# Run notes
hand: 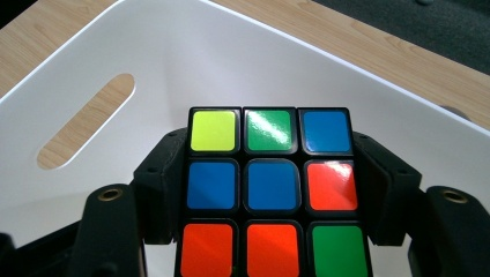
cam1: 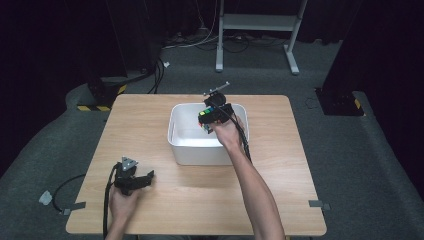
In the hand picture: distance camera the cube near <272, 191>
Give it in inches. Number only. 3.2
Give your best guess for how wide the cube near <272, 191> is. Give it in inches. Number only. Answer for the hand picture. 0.7
